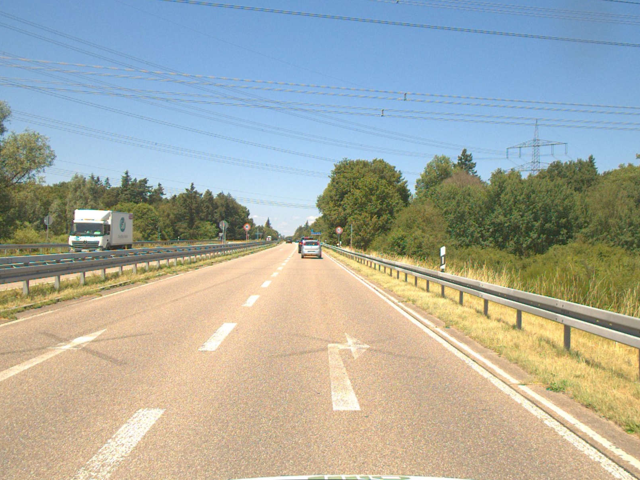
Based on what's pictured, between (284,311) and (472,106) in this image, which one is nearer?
(284,311)

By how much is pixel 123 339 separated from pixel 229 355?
86.3 inches

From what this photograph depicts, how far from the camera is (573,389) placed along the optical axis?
6.67 meters

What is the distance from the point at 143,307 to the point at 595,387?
10366 millimetres

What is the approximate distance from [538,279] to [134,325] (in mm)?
11107

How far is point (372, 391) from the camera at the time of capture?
6658 mm

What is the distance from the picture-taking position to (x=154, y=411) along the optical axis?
577 cm

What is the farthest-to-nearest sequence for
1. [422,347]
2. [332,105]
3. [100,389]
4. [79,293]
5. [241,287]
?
[332,105] > [241,287] > [79,293] > [422,347] > [100,389]

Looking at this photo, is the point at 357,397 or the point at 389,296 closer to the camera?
the point at 357,397

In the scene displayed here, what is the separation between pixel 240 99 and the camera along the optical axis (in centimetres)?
4573

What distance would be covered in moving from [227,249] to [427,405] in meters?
47.5

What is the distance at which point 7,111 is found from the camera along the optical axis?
64.0 m

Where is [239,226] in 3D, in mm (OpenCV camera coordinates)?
(-9257, -1469, 73732)

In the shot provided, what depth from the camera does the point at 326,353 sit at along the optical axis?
8.86m

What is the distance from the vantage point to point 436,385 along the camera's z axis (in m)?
6.94

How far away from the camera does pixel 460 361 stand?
8285 millimetres

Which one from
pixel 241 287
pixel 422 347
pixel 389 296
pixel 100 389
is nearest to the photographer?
pixel 100 389

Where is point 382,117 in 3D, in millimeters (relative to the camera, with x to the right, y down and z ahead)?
(4620, -8697, 47877)

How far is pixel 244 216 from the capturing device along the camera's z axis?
73.0 m

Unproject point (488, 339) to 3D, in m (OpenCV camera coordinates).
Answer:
(2.58, 1.46, 9.90)

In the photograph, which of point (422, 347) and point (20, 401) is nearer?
point (20, 401)

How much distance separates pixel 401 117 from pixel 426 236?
917cm

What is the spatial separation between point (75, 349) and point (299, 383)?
380 centimetres
